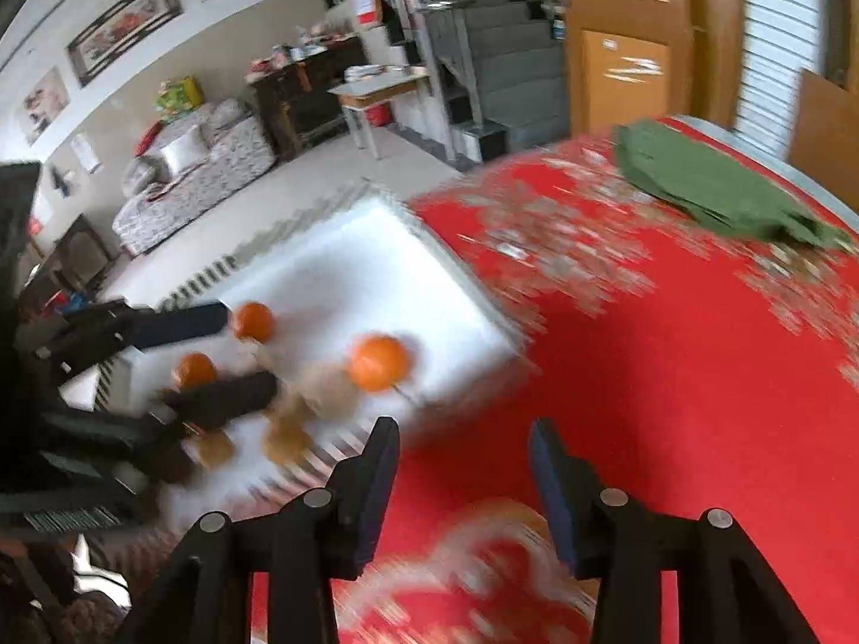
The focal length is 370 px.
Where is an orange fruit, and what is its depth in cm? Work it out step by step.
Position in the image: (381, 362)
Edges: (357, 343), (398, 383)
Size in pixels = sqrt((398 - 357)**2 + (383 - 343)**2) = 57 px
Actual size ~ 3.0 cm
Distance from the camera = focal length * actual size / size in pixels = 370 * 3.0 / 57 = 19.5 cm
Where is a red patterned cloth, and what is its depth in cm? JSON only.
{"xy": [710, 370], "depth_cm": 17.2}
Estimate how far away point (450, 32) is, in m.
1.419
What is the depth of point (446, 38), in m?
1.463
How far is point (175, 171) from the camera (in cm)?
234.0
